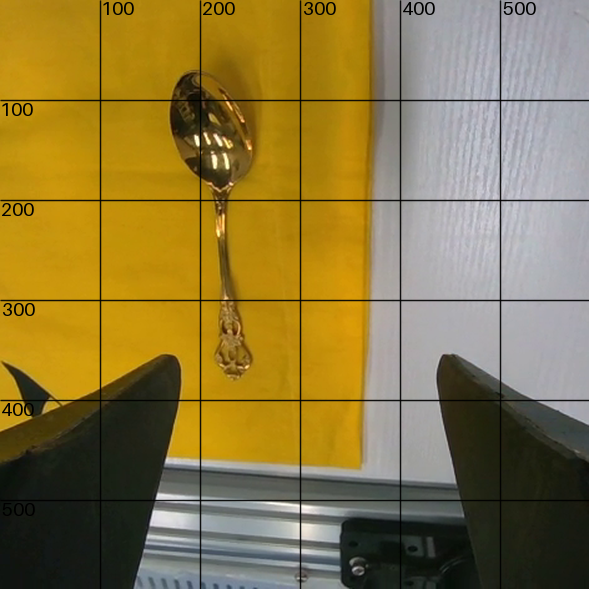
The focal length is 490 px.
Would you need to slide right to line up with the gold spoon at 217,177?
no
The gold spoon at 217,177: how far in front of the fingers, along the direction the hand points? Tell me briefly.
Approximately 3.8 inches.
